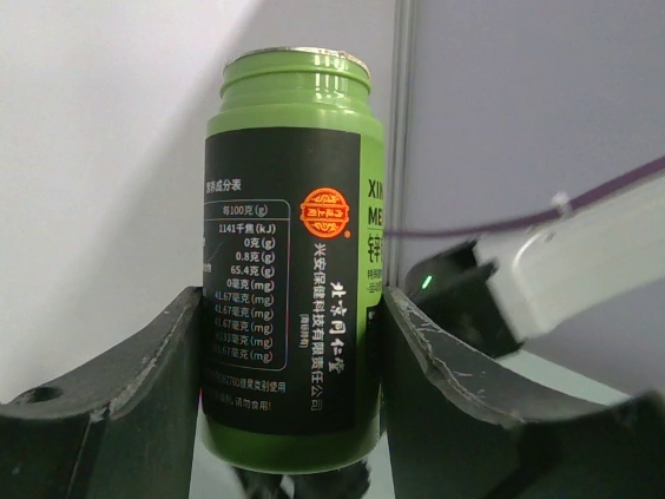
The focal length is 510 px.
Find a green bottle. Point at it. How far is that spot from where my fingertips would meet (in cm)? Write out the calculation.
Where the fingertips would meet: pixel (298, 302), depth ≈ 14.9 cm
Green bottle: pixel (295, 131), depth ≈ 11.9 cm
Forward = object depth - fingertip depth = 11.9 - 14.9 = -3.0 cm
Right of the fingertips ≈ 0.0 cm
Down from the fingertips ≈ -4.4 cm
Straight-line distance = sqrt(forward^2 + right^2 + down^2) = sqrt((-3.0)^2 + 0.0^2 + (-4.4)^2) = 5.3 cm
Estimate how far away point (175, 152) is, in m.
0.718
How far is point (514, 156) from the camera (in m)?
0.847
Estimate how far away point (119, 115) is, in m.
0.655
